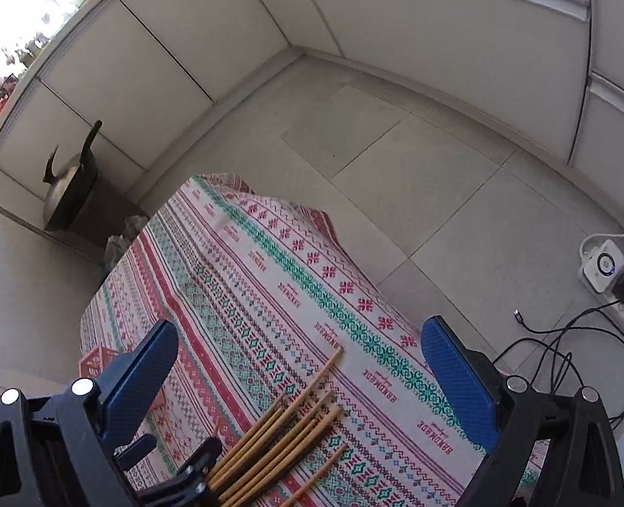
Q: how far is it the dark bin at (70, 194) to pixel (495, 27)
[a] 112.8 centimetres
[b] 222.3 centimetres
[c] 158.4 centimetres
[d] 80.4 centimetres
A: a
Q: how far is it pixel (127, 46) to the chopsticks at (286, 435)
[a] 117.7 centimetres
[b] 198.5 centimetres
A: a
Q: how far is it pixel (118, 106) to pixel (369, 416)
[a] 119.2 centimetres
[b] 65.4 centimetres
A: a
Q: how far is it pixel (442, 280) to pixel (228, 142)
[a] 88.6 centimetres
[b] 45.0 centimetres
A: a
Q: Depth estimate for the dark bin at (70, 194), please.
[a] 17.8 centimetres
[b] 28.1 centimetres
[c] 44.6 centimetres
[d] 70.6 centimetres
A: d
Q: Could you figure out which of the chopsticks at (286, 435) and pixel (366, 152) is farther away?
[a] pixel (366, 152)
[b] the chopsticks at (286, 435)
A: a
